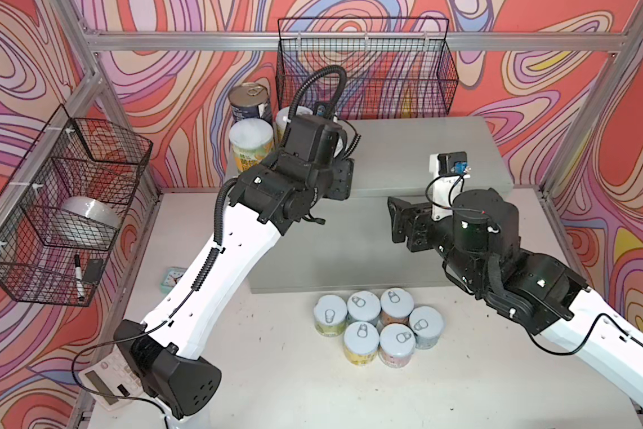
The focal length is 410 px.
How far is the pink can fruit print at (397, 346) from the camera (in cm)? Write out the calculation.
Physical size ≈ 9.1 cm
Endpoints: (397, 323), (397, 368)
Size in pixels = 368 - 323 = 45 px
Depth = focal length · physical size / size in pixels = 410 · 9.1 / 45 = 82.9 cm
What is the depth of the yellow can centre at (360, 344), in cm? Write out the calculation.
Physical size ≈ 9.7 cm
Endpoints: (360, 321), (360, 367)
Size in pixels = 367 - 321 = 46 px
Depth = focal length · physical size / size in pixels = 410 · 9.7 / 46 = 86.5 cm
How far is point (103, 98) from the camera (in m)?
0.99
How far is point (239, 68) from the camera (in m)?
0.99
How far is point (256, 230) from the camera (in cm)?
48.0
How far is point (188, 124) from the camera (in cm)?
109.7
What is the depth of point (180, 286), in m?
0.47
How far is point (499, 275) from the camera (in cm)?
47.4
